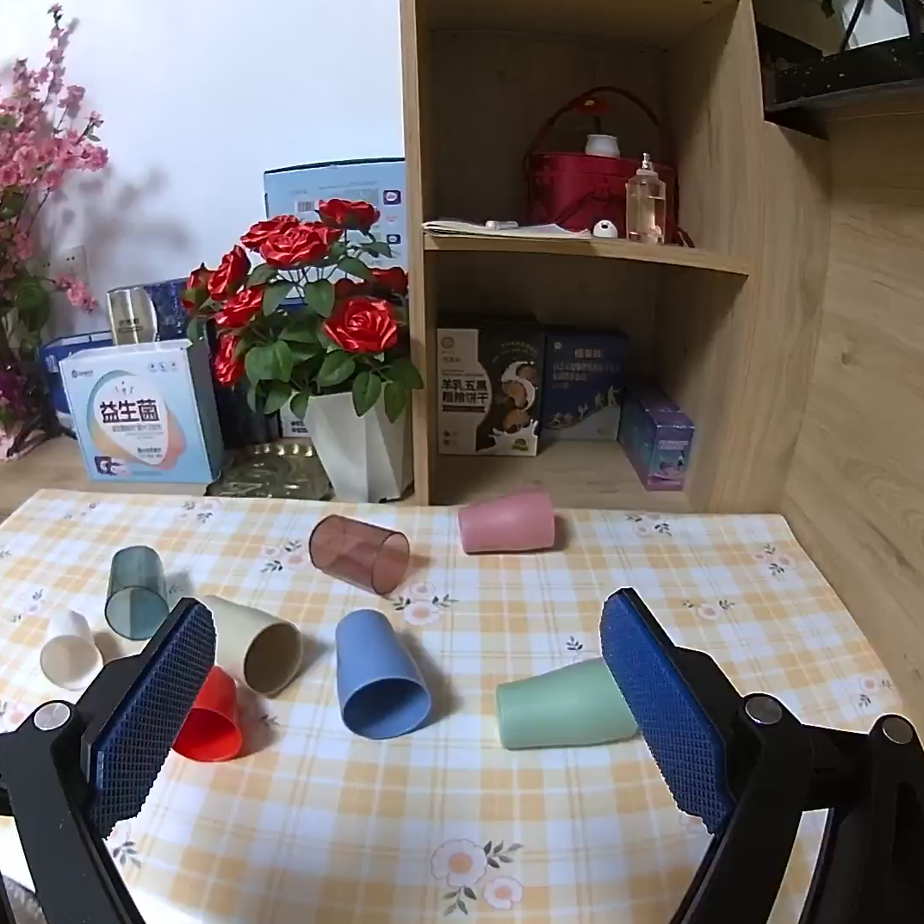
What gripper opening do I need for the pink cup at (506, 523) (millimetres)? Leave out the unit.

66

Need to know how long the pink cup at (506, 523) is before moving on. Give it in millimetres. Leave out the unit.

110

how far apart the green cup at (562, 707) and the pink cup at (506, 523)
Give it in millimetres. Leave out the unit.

268

